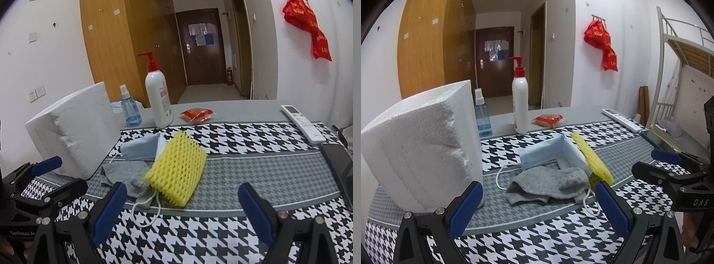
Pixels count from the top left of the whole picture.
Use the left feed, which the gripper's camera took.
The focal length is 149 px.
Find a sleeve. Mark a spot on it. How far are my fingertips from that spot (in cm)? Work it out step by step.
Where the fingertips would meet: at (183, 183), depth ≈ 12.9 cm
Sleeve: at (177, 169), depth ≈ 19.7 cm
Forward = object depth - fingertip depth = 19.7 - 12.9 = 6.8 cm
Right of the fingertips ≈ -0.7 cm
Down from the fingertips ≈ 0.0 cm
Total distance = sqrt(forward^2 + right^2 + down^2) = sqrt(6.8^2 + (-0.7)^2 + 0.0^2) = 6.8 cm
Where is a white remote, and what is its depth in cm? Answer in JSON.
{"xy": [301, 123], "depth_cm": 27.1}
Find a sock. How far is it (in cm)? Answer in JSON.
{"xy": [126, 174], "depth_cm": 23.5}
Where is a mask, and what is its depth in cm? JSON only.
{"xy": [141, 149], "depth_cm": 26.3}
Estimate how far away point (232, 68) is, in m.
3.168
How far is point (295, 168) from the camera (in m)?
0.199
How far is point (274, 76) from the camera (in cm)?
104.9
